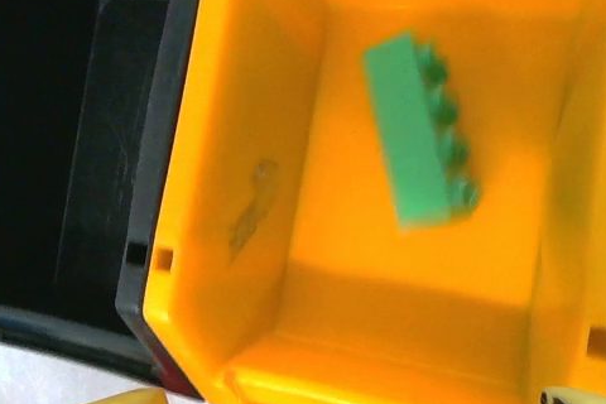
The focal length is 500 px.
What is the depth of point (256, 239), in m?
0.181
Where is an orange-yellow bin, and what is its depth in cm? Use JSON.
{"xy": [312, 314], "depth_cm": 20.7}
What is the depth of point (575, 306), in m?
0.119
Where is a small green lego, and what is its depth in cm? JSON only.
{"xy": [415, 111], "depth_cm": 16.9}
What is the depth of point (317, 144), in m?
0.209
